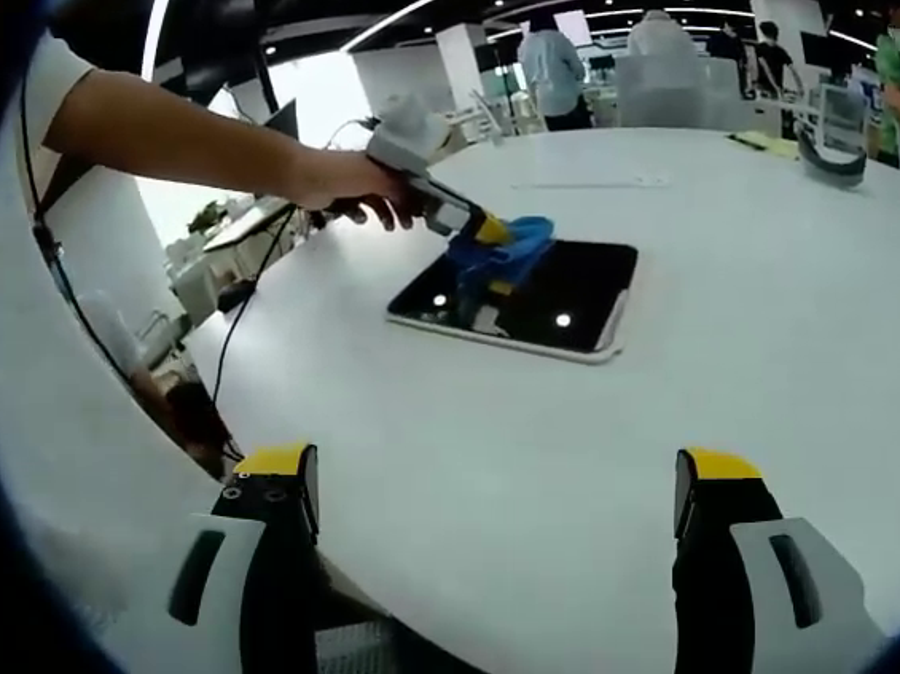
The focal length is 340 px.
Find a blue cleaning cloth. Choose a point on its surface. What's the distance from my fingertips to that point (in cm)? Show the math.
Where the fingertips would meet: pixel (510, 436), depth ≈ 12.8 cm
Blue cleaning cloth: pixel (481, 262), depth ≈ 35.2 cm
Ahead = object depth - fingertip depth = 35.2 - 12.8 = 22.4 cm
Right of the fingertips ≈ -1.2 cm
Down from the fingertips ≈ -9.5 cm
Total distance = √(ahead² + right² + down²) = √(22.4² + (-1.2)² + (-9.5)²) = 24.4 cm
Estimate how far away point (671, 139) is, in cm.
70.1
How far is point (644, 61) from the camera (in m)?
0.83
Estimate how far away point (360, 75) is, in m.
4.33
